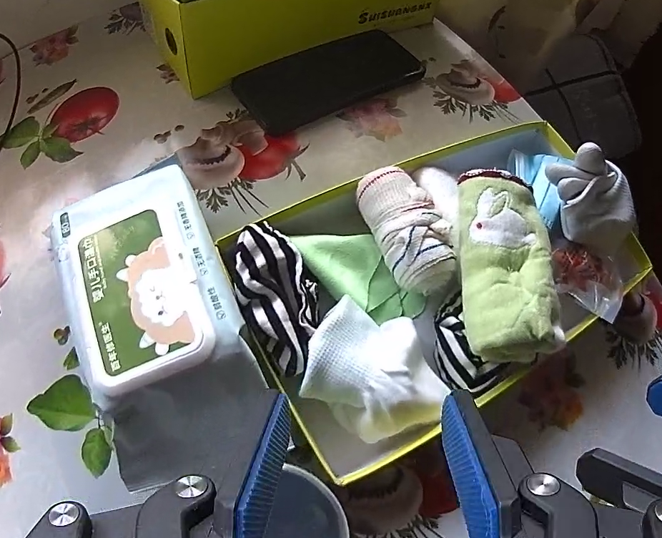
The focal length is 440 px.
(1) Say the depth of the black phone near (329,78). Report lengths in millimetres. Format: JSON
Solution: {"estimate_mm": 353}
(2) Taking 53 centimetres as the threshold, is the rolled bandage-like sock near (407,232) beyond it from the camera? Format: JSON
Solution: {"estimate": false}
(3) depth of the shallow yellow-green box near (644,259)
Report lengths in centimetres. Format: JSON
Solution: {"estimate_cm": 28.0}
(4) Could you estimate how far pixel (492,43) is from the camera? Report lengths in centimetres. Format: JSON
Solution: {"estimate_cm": 47.2}
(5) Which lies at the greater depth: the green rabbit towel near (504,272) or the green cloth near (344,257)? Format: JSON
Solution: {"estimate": "green cloth"}
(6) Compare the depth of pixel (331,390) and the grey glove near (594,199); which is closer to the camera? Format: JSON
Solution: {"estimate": "pixel (331,390)"}
